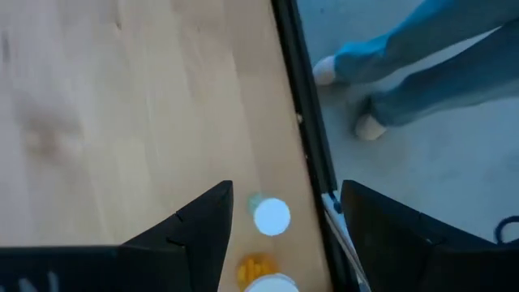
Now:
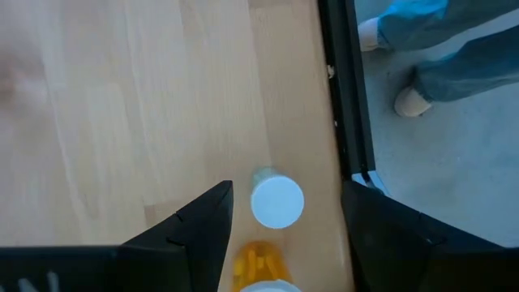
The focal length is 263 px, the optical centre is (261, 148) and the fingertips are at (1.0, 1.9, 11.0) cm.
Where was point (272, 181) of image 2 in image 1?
[269, 202]
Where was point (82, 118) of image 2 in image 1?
[112, 164]
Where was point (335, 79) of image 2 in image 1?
[303, 123]
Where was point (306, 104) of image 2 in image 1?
[284, 143]
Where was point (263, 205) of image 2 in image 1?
[263, 217]
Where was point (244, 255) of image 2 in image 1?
[245, 263]
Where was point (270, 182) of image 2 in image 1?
[267, 203]
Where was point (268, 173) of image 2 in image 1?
[261, 198]
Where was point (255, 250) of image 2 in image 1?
[253, 258]
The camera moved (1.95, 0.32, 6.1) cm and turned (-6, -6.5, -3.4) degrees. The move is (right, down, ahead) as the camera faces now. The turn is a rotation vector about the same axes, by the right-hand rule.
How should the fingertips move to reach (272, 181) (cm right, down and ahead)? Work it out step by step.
In image 1: (269, 202)
Lens distortion: small
With the camera's turn undone = (269, 202) rotated by (6, 6.5, 3.4) degrees = (296, 175)
Parallax in x = 296 - 272 = 24 px
Pixels from centre = 296 - 261 = 35 px
Depth = (focal length × move right - pixels from centre × move ahead) / parallax = (263 × 1.95 - 35 × 6.1) / 24 = (512.85 - 213.5) / 24 = 299.35 / 24 = 12.5 cm
Right of the camera = (x - centre x) × depth / focal length = (272 - 261) × 12.5 / 263 = 0.5 cm
Down from the camera = (y - centre y) × depth / focal length = (181 - 148) × 12.5 / 263 = 1.6 cm
From the fingertips = (right, down, depth) - fingertips = (0.5, 1.6, 12.5) - (1.0, 1.9, 11.0) = (-0.5, -0.3, 1.5) cm
Between the fingers? no
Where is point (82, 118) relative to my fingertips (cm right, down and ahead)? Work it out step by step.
In image 1: (112, 164)
Lens distortion: small
With the camera's turn undone = (112, 164) rotated by (6, 6.5, 3.4) degrees = (149, 129)
Parallax in x = 149 - 82 = 67 px
Pixels from centre = 149 - 261 = -112 px
Depth = (focal length × move right - pixels from centre × move ahead) / parallax = (263 × 1.95 - (-112) × 6.1) / 67 = (512.85 - (-683.2)) / 67 = 1196.05 / 67 = 17.9 cm
Right of the camera = (x - centre x) × depth / focal length = (82 - 261) × 17.9 / 263 = -12.2 cm
Down from the camera = (y - centre y) × depth / focal length = (118 - 148) × 17.9 / 263 = -2.0 cm
From the fingertips = (right, down, depth) - fingertips = (-12.2, -2.0, 17.9) - (1.0, 1.9, 11.0) = (-13.2, -3.9, 6.9) cm
Between the fingers? no
